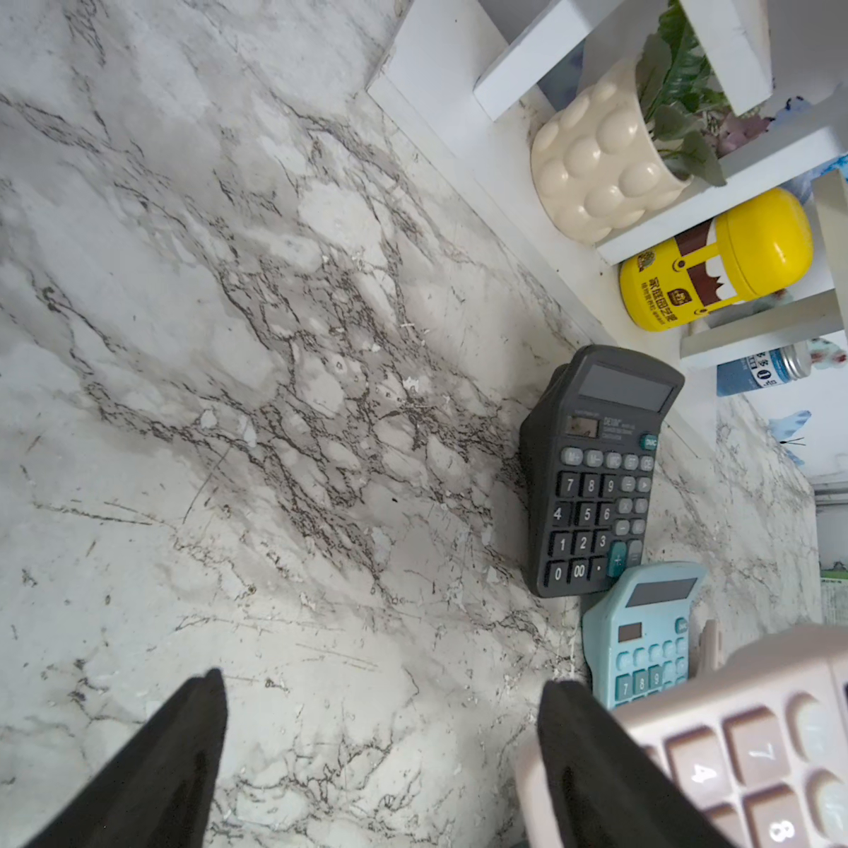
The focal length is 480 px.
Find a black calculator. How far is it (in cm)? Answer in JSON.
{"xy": [593, 425], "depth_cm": 29.8}
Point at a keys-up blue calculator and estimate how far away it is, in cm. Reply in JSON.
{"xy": [635, 628], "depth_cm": 33.7}
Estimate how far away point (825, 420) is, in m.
0.645
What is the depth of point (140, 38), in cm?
22.0
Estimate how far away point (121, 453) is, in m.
0.187
